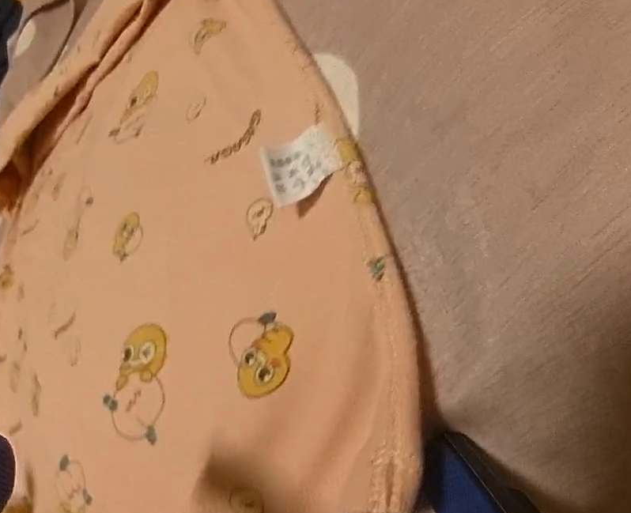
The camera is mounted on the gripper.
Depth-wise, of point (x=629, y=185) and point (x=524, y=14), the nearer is point (x=629, y=185).
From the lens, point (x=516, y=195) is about 10.3 cm away.
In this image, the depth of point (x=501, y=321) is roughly 9.7 cm.
